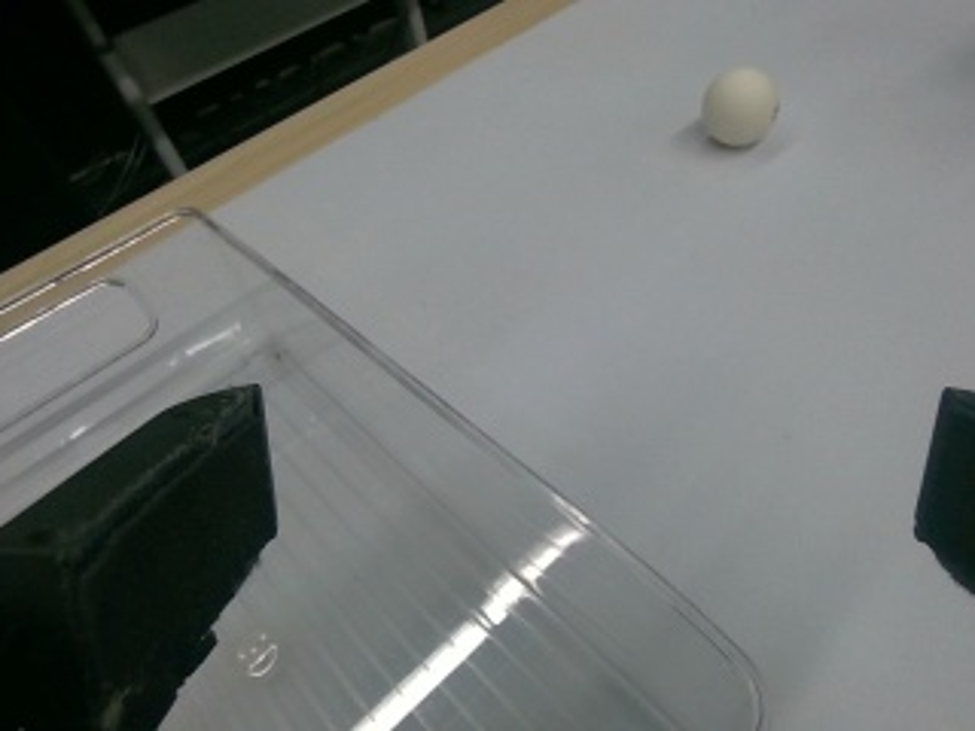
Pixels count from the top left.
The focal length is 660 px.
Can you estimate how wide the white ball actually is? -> 1.5 in
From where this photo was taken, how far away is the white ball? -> 13.4 in
